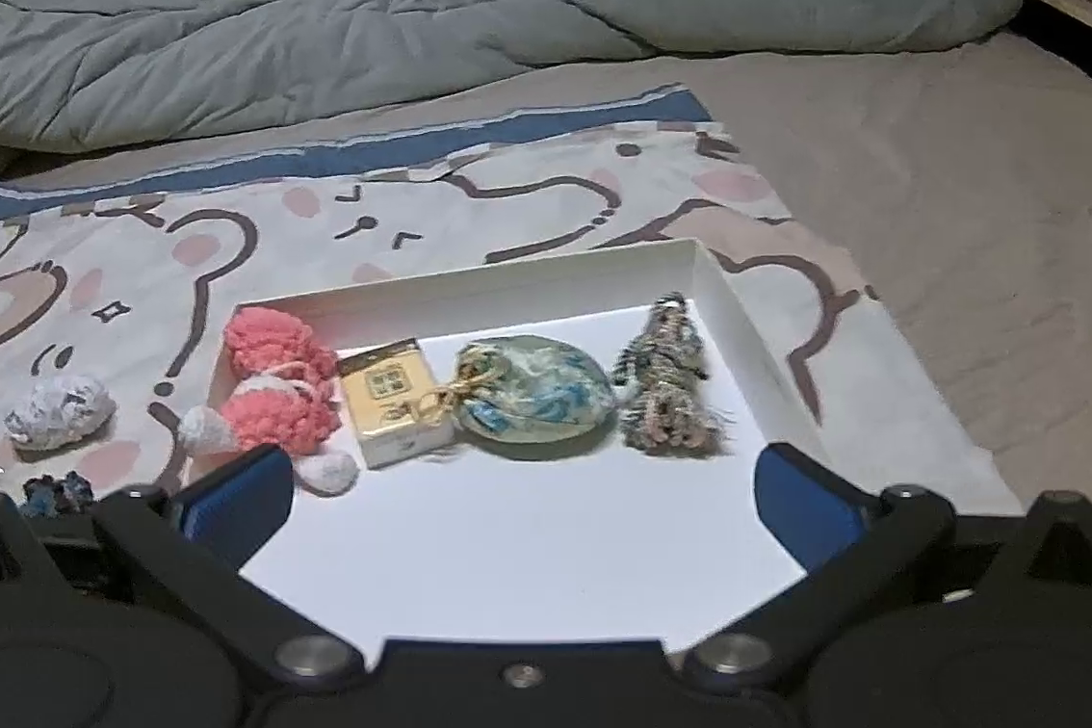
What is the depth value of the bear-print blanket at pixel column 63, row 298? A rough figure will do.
20 in
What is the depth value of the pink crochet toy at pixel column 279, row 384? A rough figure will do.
15 in
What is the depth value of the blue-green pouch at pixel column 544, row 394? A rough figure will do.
15 in
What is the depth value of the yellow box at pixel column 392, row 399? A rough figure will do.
16 in
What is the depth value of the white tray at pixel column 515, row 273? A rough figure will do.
18 in
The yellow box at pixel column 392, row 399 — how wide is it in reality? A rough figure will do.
2 in
